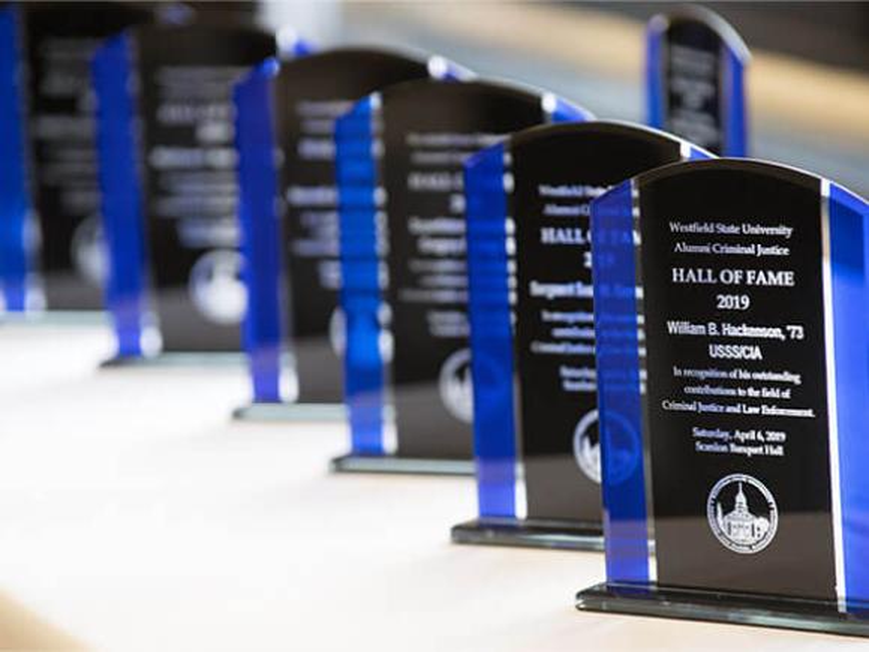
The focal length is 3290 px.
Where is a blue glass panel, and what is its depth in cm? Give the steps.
Position in the image: (619, 385)
Opposite edges: (610, 191), (628, 580)
Size in the image = √((628 - 610)² + (580 - 191)²) = 389 px
Physical size ≈ 17.7 cm
Distance = focal length · physical size / size in the image = 3290 · 17.7 / 389 = 149.7 cm
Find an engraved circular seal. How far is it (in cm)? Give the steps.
Position in the image: (742, 513)
Opposite edges: (727, 475), (758, 552)
Size in the image = √((758 - 727)² + (552 - 475)²) = 83 px
Physical size ≈ 3.7 cm
Distance = focal length · physical size / size in the image = 3290 · 3.7 / 83 = 146.7 cm
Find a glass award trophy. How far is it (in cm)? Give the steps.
Position in the image: (543, 326)
Opposite edges: (522, 544), (561, 125)
Size in the image = √((561 - 522)² + (544 - 125)²) = 421 px
Physical size ≈ 20.7 cm
Distance = focal length · physical size / size in the image = 3290 · 20.7 / 421 = 161.8 cm
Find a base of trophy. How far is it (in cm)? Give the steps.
Position in the image: (531, 534)
Opposite edges: (453, 531), (603, 537)
Size in the image = √((603 - 453)² + (537 - 531)²) = 150 px
Physical size ≈ 7.4 cm
Distance = focal length · physical size / size in the image = 3290 · 7.4 / 150 = 162.3 cm
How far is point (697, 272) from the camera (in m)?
1.466
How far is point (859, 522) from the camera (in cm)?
144.1
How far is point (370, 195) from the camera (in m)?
1.812
